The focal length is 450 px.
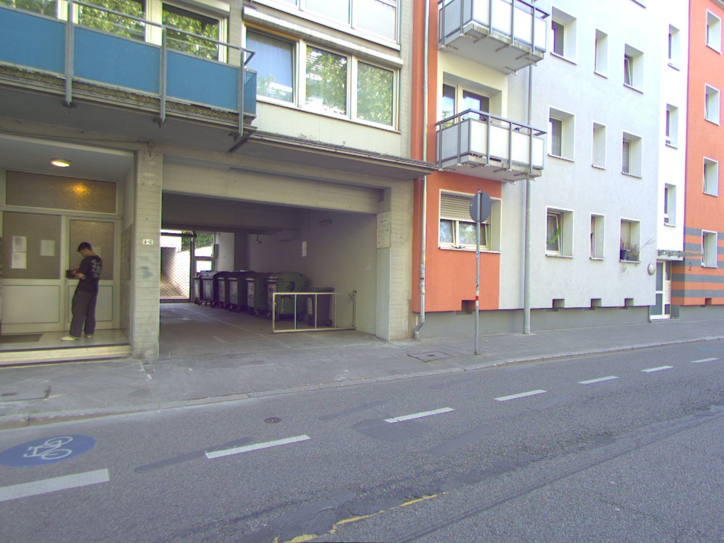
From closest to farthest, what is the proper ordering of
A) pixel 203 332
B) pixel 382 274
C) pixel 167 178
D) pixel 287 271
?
pixel 167 178, pixel 203 332, pixel 382 274, pixel 287 271

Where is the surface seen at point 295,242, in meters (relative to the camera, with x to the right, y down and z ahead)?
(-2.22, -0.91, 14.64)

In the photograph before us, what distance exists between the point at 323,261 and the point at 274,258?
375 centimetres

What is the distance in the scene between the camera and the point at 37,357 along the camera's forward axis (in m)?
6.69

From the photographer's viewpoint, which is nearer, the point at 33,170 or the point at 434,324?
the point at 33,170

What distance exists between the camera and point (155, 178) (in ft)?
24.3

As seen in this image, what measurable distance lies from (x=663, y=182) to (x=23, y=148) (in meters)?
19.6

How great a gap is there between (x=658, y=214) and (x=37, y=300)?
62.4 feet

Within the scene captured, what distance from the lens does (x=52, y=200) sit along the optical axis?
8624 mm

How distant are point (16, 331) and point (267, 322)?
5.48m

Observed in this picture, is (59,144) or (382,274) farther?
(382,274)

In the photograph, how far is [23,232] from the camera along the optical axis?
329 inches

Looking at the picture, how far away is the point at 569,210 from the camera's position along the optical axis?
533 inches

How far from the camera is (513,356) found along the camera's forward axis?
8.75 meters

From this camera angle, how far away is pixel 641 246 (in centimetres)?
1586

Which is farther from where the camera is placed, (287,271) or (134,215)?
(287,271)

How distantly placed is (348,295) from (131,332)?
5.77 m

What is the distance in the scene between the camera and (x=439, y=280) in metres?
10.7

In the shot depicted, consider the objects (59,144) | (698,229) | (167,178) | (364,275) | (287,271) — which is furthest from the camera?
(698,229)

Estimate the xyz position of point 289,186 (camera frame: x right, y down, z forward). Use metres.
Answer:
(-1.54, -1.73, 9.37)

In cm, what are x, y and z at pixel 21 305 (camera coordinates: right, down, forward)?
(-664, 63, 836)

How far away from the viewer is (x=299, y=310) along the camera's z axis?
1346 centimetres

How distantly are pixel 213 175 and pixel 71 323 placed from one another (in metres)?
3.60
